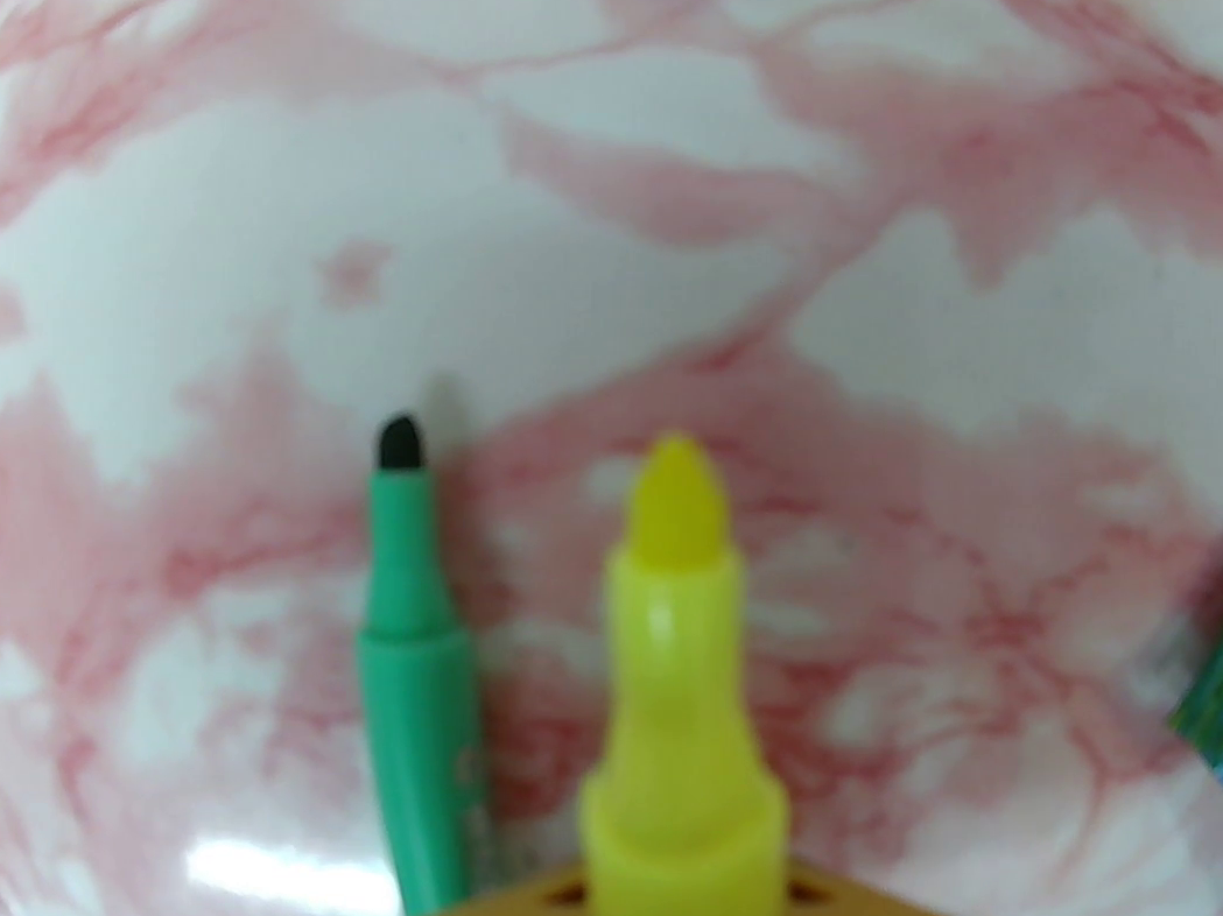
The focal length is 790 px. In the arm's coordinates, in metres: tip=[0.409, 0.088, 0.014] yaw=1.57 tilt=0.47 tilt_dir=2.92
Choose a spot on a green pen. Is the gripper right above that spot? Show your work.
Green pen: pixel (419, 692)
Where the gripper would land: (707, 894)
Gap right in the picture ≈ -0.033 m
Gap up in the picture ≈ 0.028 m
Picture right, in the arm's axes = (cos(yaw), sin(yaw)) = (cos(1.57), sin(1.57)) = (0.001, 1.000)
Picture up, in the arm's axes = (-sin(yaw), cos(yaw)) = (-1.000, 0.001)
Move = gap right × picture right + gap up × picture up = -0.033 × (0.001, 1.000) + 0.028 × (-1.000, 0.001) = (-0.028, -0.033) m
Goal = tip + move = (0.409, 0.088) + (-0.028, -0.033) = (0.381, 0.055) m
Length of the move = √((-0.028)² + (-0.033)²) = 0.043 m
Lined up (within 0.02 m)? 0.043 ≥ 0.02, so no
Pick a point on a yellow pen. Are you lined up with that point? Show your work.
Yellow pen: pixel (683, 812)
Where the gripper would land: (707, 894)
Gap right in the picture ≈ -0.006 m
Gap up in the picture ≈ 0.029 m
Picture right, in the arm's axes = (cos(yaw), sin(yaw)) = (cos(1.57), sin(1.57)) = (0.001, 1.000)
Picture up, in the arm's axes = (-sin(yaw), cos(yaw)) = (-1.000, 0.001)
Move = gap right × picture right + gap up × picture up = -0.006 × (0.001, 1.000) + 0.029 × (-1.000, 0.001) = (-0.029, -0.006) m
Goal = tip + move = (0.409, 0.088) + (-0.029, -0.006) = (0.380, 0.082) m
Length of the move = √((-0.029)² + (-0.006)²) = 0.030 m
Lined up (within 0.02 m)? 0.030 ≥ 0.02, so no
